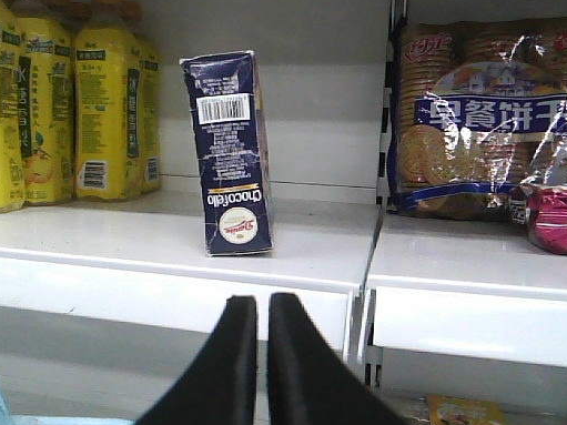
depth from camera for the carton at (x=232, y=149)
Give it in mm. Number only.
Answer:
321
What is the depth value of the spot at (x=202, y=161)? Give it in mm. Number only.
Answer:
323
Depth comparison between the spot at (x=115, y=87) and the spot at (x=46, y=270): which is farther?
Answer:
spot at (x=115, y=87)
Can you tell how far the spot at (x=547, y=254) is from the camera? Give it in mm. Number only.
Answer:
354
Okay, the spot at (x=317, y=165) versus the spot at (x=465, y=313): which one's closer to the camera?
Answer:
spot at (x=465, y=313)
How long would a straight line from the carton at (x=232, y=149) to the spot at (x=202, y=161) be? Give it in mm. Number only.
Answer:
19
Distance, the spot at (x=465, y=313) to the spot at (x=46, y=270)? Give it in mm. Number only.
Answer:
232
